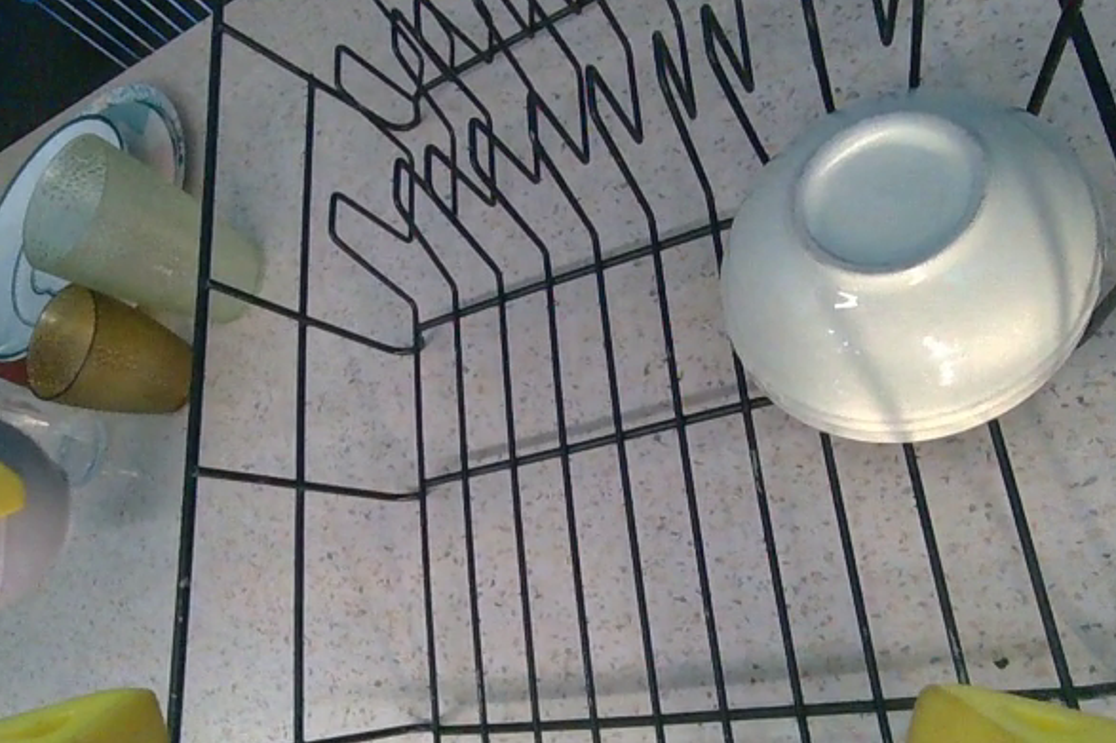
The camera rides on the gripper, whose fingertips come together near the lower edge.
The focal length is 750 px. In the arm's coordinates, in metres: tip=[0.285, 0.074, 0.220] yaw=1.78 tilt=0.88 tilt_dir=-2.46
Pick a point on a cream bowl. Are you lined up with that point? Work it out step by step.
Cream bowl: pixel (911, 263)
Where the gripper would land, going straight down: (818, 692)
Error right in the image ≈ 0.052 m
Error up in the image ≈ 0.112 m
Image right, in the arm's axes = (cos(yaw), sin(yaw)) = (cos(1.78), sin(1.78)) = (-0.208, 0.978)
Image up, in the arm's axes = (-sin(yaw), cos(yaw)) = (-0.978, -0.208)
Move = error right × image right + error up × image up = 0.052 × (-0.208, 0.978) + 0.112 × (-0.978, -0.208) = (-0.120, 0.028) m
Goal = tip + move = (0.285, 0.074) + (-0.120, 0.028) = (0.165, 0.102) m
Distance to move = √((-0.120)² + 0.028²) = 0.123 m
Lined up (within 0.02 m)? 0.123 ≥ 0.02, so no
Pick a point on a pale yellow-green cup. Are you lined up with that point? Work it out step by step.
Pale yellow-green cup: pixel (132, 225)
Where the gripper would land, going straight down: (818, 692)
Error right in the image ≈ -0.306 m
Error up in the image ≈ 0.241 m
Image right, in the arm's axes = (cos(yaw), sin(yaw)) = (cos(1.78), sin(1.78)) = (-0.208, 0.978)
Image up, in the arm's axes = (-sin(yaw), cos(yaw)) = (-0.978, -0.208)
Move = error right × image right + error up × image up = -0.306 × (-0.208, 0.978) + 0.241 × (-0.978, -0.208) = (-0.172, -0.349) m
Goal = tip + move = (0.285, 0.074) + (-0.172, -0.349) = (0.113, -0.275) m
Distance to move = √((-0.172)² + (-0.349)²) = 0.389 m
Lined up (within 0.02 m)? 0.389 ≥ 0.02, so no
